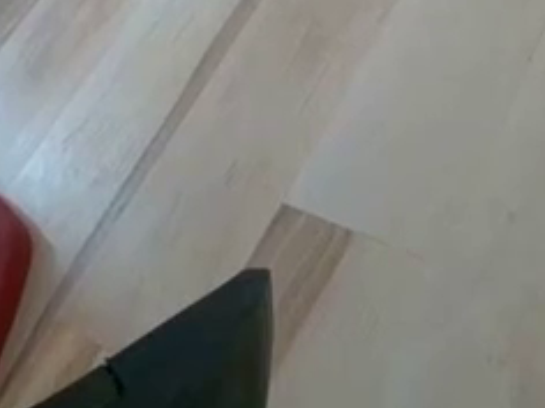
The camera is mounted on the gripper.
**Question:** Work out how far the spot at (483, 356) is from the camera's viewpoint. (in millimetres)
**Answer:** 157

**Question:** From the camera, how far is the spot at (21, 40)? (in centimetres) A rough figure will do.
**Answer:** 27

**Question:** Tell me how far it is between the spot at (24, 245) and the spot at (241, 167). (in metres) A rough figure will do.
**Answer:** 0.07

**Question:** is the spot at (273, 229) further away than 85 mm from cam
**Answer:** yep

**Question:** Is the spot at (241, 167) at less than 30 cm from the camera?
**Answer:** yep

